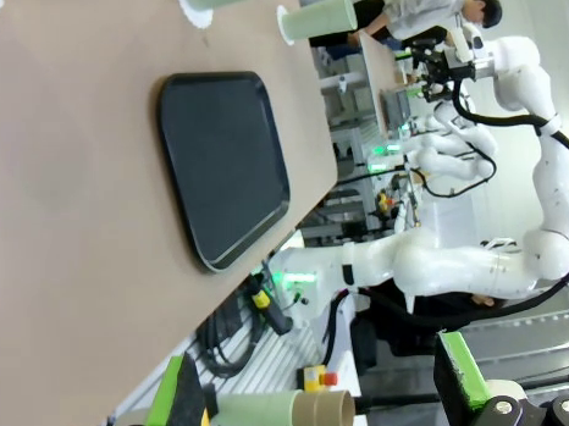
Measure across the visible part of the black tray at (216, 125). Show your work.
Real size ≈ 26.2 cm
Edge pixels: (204, 74), (246, 249)
Size in the image = √((246 − 204)² + (249 − 74)²) = 180 px
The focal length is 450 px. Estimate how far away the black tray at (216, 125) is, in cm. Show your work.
Distance = focal length × real size ÷ size in the image = 450 × 26.2 ÷ 180 = 65.5 cm
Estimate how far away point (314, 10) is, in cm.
95.7
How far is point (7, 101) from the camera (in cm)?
31.1
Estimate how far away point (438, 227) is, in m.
2.553
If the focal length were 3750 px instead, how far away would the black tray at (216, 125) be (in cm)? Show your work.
Distance = focal length × real size ÷ size in the image = 3750 × 26.2 ÷ 180 = 545.8 cm
